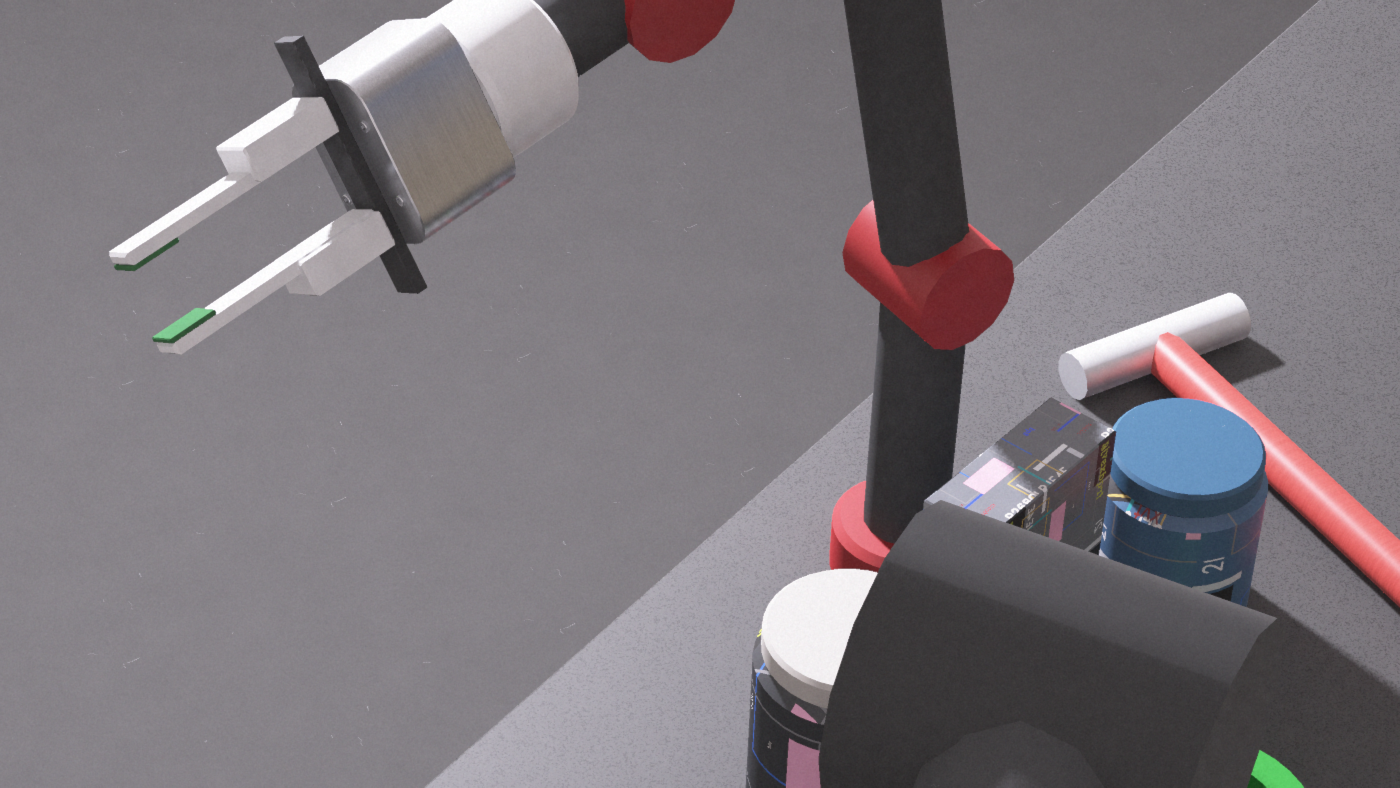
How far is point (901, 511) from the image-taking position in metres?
1.648

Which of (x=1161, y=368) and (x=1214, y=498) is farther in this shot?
(x=1161, y=368)

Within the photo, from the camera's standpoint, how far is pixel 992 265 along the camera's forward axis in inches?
61.19

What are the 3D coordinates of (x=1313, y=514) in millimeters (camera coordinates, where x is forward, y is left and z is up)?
(1717, -315, -62)

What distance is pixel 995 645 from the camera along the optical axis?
3.349 ft

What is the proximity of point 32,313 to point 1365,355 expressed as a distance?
5.182 feet

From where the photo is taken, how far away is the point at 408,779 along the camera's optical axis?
264.1cm

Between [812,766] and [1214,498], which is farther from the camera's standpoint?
[1214,498]

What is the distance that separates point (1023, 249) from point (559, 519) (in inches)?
23.14

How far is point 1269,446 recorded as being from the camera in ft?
5.724

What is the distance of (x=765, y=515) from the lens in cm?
172.8

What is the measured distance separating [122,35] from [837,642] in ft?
6.925

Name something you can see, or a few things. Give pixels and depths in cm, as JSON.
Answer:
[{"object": "jar", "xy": [1187, 496], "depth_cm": 159.4}]

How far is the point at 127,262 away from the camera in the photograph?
1289 millimetres

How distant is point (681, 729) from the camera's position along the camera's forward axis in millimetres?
1608

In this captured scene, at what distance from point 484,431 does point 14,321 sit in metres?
0.460

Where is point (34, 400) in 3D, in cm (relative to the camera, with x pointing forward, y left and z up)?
(298.5, 59.4, -0.6)

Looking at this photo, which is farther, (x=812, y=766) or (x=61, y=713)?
(x=61, y=713)
